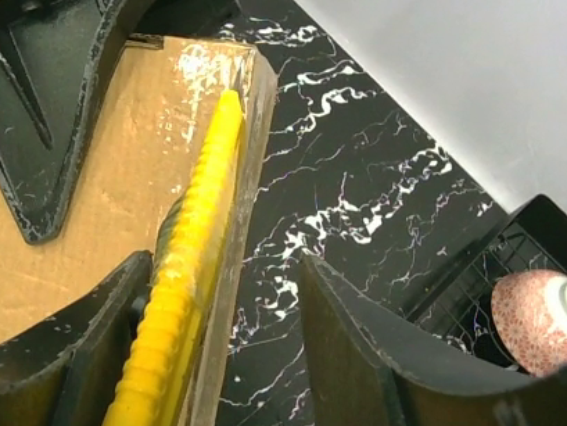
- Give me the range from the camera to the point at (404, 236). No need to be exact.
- 0.60 m
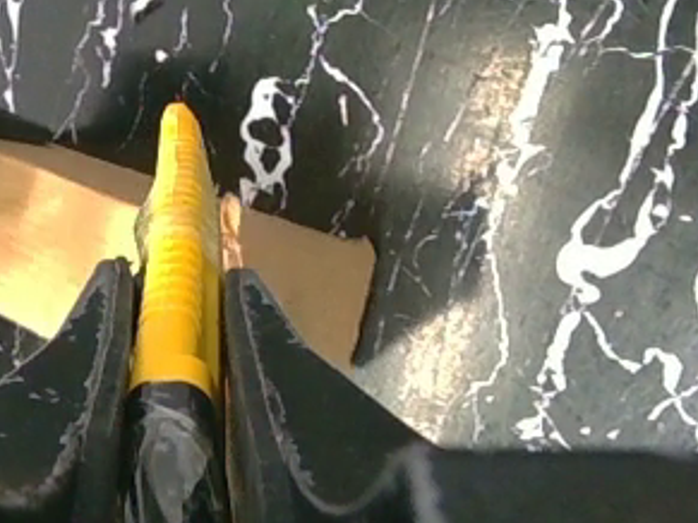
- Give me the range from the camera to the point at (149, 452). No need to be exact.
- 0.10 m
